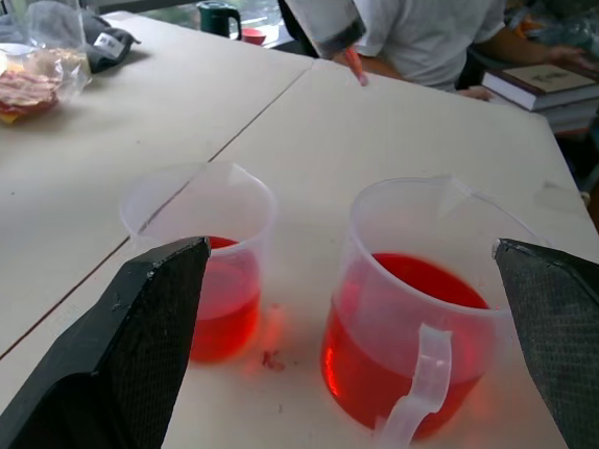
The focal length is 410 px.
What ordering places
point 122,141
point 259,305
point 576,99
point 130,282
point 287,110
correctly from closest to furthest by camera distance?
point 130,282 < point 259,305 < point 122,141 < point 287,110 < point 576,99

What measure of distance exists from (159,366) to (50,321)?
0.654 feet

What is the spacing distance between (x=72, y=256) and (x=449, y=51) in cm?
94.5

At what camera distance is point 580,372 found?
0.068m

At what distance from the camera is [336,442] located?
19.4 centimetres

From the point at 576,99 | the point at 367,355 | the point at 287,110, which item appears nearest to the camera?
the point at 367,355

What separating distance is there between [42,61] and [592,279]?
48.9 centimetres

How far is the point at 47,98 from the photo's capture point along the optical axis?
405 millimetres

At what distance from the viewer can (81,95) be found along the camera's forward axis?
45.8cm

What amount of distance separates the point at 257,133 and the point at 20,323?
11.10 inches

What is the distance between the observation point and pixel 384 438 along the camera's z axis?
6.92 inches

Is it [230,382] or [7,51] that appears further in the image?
[7,51]

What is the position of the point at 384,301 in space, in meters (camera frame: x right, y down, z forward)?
(0.033, 0.030, 0.157)

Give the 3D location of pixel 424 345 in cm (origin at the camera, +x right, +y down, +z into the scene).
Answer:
(4.5, 4.4, 14.7)

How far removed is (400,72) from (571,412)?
982 mm

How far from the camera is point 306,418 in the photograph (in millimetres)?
204

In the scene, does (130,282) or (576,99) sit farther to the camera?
(576,99)

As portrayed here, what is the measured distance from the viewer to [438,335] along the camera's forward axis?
0.148 meters

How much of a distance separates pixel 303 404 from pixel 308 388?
0.010m

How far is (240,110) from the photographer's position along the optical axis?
48.0 centimetres

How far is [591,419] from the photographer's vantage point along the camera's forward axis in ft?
0.213

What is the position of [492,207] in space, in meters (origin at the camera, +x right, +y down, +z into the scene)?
(0.095, -0.008, 0.199)

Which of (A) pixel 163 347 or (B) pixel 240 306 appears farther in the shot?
(B) pixel 240 306
